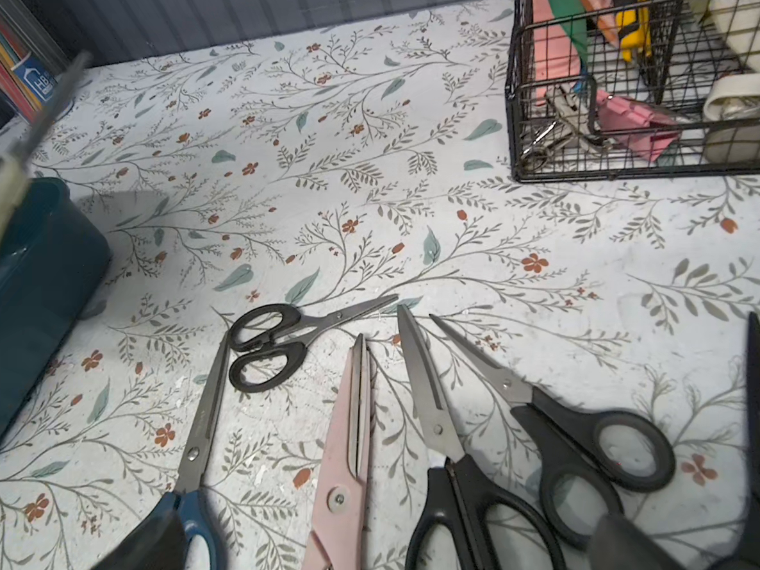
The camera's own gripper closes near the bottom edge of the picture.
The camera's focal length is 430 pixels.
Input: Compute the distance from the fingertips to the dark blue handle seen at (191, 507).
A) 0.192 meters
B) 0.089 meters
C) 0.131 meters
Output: A
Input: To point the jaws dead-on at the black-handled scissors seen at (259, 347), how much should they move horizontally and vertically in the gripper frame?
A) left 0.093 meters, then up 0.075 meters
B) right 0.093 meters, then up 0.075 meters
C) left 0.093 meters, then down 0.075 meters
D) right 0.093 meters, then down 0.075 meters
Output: C
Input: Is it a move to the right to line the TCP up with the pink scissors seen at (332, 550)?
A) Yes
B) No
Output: B
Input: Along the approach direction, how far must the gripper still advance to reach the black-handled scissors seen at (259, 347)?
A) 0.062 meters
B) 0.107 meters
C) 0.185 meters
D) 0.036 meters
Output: C
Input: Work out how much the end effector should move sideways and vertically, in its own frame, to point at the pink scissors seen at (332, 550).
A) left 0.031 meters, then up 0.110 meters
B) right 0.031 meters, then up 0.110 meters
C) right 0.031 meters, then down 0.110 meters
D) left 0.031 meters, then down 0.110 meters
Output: D
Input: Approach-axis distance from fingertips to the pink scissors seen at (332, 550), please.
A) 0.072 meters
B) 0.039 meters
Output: A
